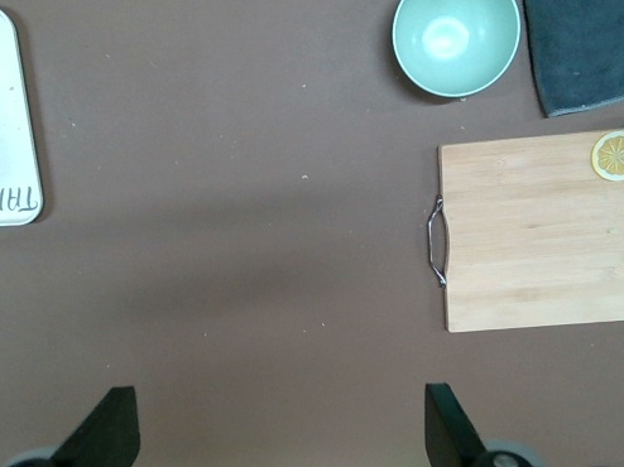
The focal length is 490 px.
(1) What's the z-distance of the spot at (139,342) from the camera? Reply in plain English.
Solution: Along the camera's viewing axis, the spot at (139,342) is 25.8 inches out.
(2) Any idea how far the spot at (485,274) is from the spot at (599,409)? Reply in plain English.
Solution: The spot at (485,274) and the spot at (599,409) are 9.8 inches apart.
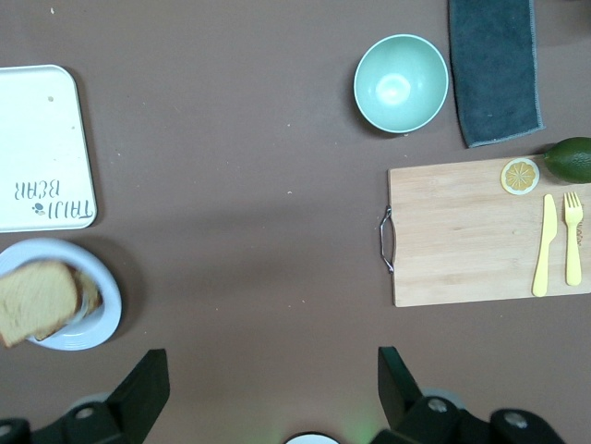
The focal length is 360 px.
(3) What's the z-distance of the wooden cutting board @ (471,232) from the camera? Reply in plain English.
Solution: Along the camera's viewing axis, the wooden cutting board @ (471,232) is 23.1 inches out.
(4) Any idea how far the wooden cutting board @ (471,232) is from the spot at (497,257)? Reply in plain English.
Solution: The wooden cutting board @ (471,232) and the spot at (497,257) are 2.5 inches apart.
